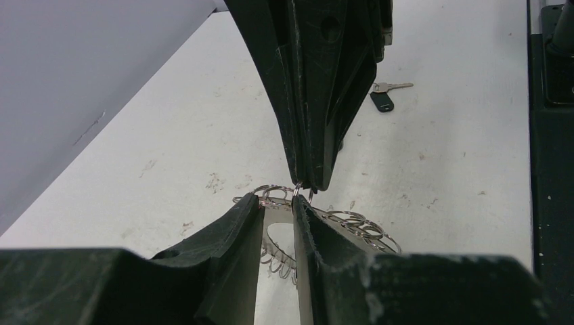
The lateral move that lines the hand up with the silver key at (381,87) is 13.8 centimeters right.
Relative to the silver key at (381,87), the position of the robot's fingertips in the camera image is lower.
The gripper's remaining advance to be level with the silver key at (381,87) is 26.7 centimeters.
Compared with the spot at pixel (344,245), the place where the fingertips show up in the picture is higher.
